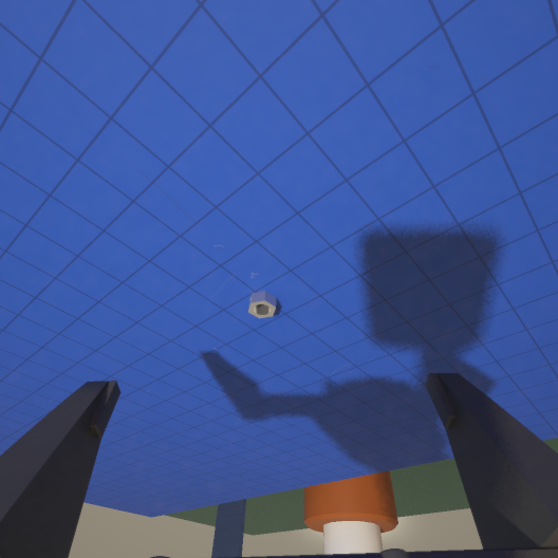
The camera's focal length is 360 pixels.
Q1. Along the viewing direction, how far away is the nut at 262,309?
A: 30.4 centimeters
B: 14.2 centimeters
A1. B

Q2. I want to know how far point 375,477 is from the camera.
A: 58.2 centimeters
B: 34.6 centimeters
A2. B

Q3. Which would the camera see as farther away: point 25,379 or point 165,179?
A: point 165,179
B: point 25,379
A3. B

